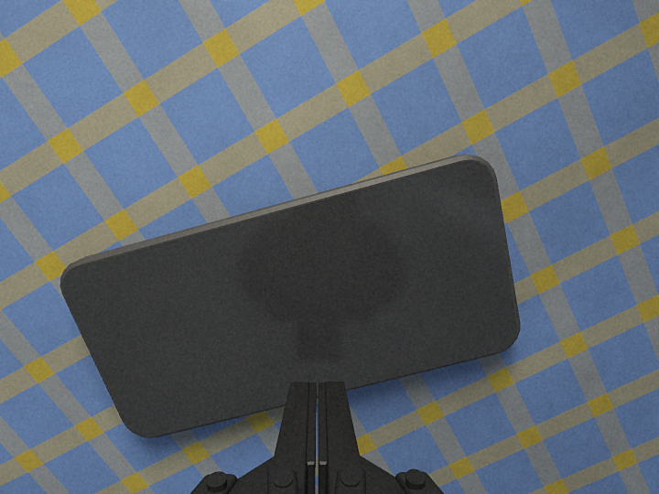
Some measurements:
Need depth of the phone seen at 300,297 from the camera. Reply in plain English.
The depth is 0.145 meters.
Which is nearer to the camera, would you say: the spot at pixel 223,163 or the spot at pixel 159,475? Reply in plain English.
That would be the spot at pixel 223,163.
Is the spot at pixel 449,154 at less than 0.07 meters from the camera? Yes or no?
No.
